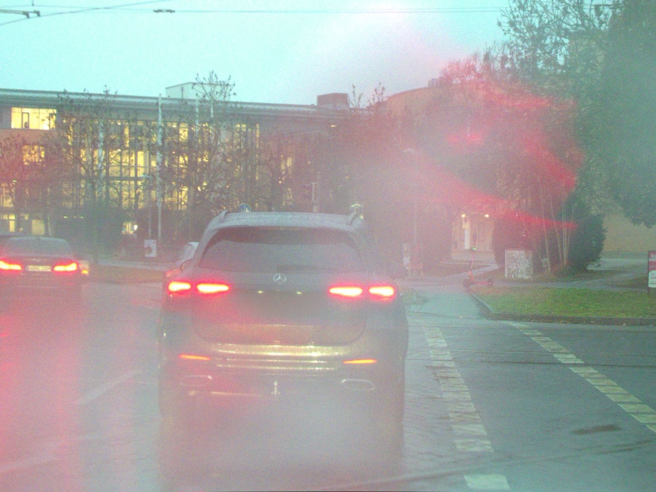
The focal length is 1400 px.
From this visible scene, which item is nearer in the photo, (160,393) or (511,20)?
(160,393)

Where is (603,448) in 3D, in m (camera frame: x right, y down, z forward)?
(1.93, 1.41, 9.87)

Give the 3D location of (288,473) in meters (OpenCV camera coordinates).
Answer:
(-0.27, 1.53, 9.53)

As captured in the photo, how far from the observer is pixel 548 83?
99.3 ft

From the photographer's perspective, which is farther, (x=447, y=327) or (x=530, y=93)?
(x=530, y=93)

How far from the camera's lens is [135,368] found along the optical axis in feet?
31.2

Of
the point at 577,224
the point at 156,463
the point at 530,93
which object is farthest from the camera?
the point at 577,224

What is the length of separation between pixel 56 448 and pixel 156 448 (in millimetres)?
666

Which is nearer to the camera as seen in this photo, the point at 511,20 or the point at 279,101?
the point at 279,101

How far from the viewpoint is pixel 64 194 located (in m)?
35.6

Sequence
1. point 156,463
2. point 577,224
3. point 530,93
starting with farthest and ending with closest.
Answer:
point 577,224, point 530,93, point 156,463

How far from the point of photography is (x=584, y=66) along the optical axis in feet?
109

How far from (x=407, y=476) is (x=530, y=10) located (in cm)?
2137

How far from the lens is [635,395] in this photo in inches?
513

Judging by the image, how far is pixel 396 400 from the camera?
31.3 feet

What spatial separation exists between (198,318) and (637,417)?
4022 mm

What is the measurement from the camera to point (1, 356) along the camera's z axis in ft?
116

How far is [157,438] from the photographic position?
954cm

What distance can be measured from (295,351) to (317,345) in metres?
0.16

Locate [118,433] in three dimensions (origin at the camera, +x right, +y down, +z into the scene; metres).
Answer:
(-1.42, 1.26, 9.50)

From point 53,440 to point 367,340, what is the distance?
222cm

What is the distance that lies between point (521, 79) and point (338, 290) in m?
22.3

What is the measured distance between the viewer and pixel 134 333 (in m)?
9.51
